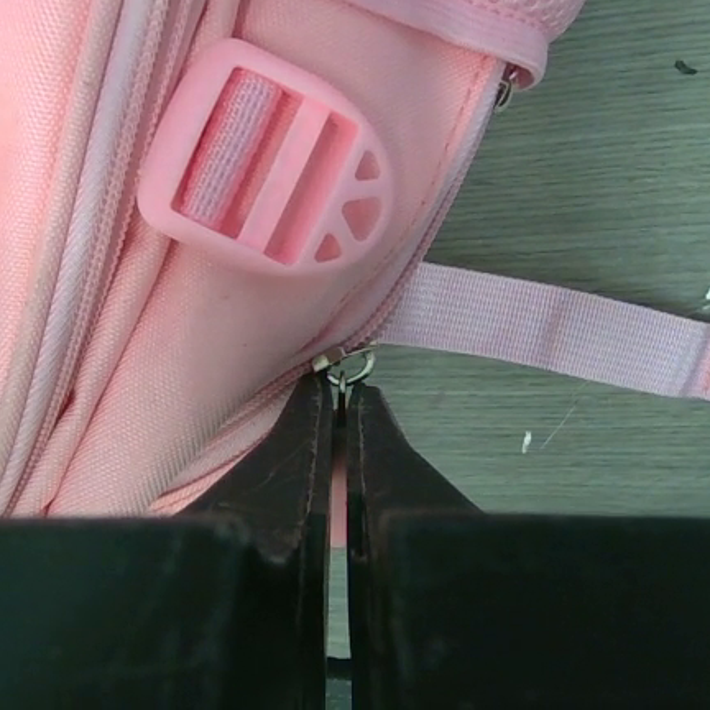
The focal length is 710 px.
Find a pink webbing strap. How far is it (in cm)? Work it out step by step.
Pixel: (567, 332)
Edges: (556, 371), (571, 289)
Span in pixels = sqrt((571 - 556)**2 + (371 - 289)**2) = 83 px
Physical span ~ 2.9 cm
Depth = focal length * physical span / span in pixels = 710 * 2.9 / 83 = 24.8 cm
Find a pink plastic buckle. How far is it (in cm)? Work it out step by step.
Pixel: (267, 176)
Edges: (163, 118), (385, 225)
Span in pixels = sqrt((385 - 163)**2 + (225 - 118)**2) = 246 px
Physical span ~ 4.1 cm
Depth = focal length * physical span / span in pixels = 710 * 4.1 / 246 = 11.8 cm
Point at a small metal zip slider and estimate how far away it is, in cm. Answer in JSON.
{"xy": [349, 365], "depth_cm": 14.0}
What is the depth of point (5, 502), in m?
0.137
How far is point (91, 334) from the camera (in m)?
0.128
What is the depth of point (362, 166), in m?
0.120
